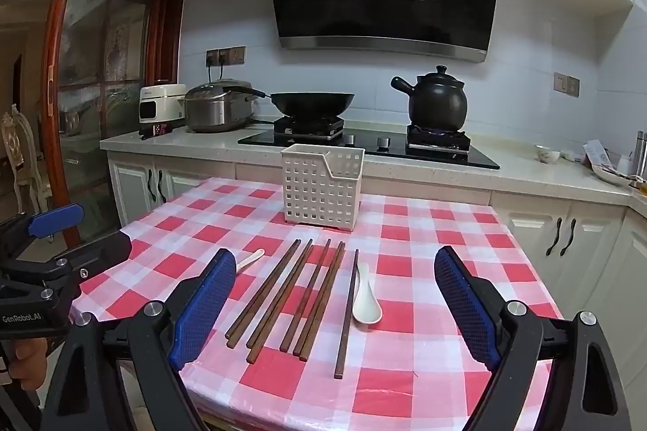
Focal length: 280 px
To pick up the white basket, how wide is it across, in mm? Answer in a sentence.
The physical width of the white basket comes out to 148 millimeters.

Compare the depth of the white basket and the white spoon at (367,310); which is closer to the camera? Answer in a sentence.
Of the white basket and the white spoon at (367,310), the shallower in depth is the white spoon.

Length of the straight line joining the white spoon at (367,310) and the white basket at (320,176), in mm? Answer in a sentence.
The distance of the white spoon at (367,310) from the white basket at (320,176) is about 265 millimeters.

